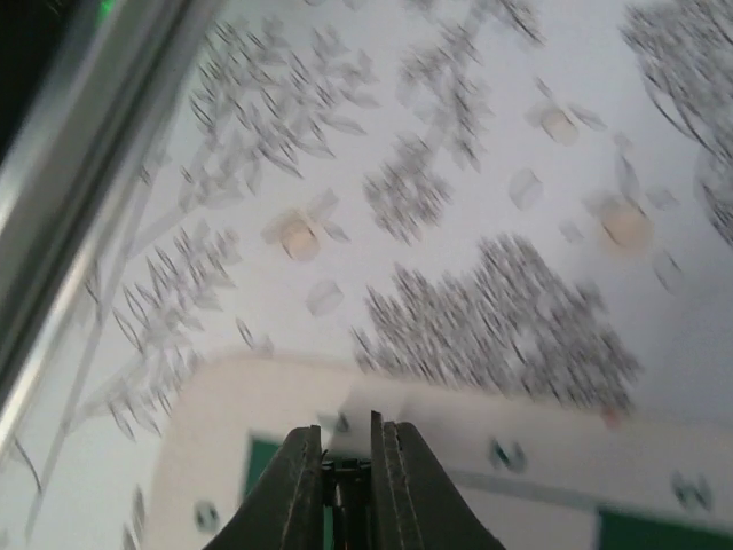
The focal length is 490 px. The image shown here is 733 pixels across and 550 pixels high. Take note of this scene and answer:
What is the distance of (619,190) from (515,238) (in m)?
0.025

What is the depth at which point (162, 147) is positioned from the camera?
0.386 ft

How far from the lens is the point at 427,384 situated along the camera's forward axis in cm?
10.8

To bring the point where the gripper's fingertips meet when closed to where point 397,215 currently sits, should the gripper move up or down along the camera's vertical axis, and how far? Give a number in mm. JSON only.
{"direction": "up", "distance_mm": 48}

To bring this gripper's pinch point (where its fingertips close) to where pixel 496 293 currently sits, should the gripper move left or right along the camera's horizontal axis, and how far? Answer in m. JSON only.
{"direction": "right", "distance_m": 0.031}

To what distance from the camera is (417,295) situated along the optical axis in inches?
4.35

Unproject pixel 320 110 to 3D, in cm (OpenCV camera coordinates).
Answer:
(-1.1, -3.9, 11.6)

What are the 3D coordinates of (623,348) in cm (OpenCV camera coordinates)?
(5.5, 1.6, 10.7)

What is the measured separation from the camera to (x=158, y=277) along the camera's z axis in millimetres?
114

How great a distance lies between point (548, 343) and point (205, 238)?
0.266 ft

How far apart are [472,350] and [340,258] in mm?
36

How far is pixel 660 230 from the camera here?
11.0cm

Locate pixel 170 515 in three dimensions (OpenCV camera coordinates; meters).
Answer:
(-0.044, 0.054, 0.107)

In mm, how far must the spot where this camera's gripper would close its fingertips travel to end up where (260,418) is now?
25

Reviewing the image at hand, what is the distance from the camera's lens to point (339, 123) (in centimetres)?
11.6

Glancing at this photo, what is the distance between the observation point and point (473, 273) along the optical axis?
11.1 centimetres

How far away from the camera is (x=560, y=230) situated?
11.1 cm

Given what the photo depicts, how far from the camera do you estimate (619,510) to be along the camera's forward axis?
0.338 ft

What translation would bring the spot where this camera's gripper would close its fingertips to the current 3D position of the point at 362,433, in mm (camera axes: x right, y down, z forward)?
(1, 0, 11)

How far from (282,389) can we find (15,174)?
0.271ft

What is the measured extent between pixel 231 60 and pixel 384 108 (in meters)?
0.040

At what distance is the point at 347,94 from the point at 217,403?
0.078 metres
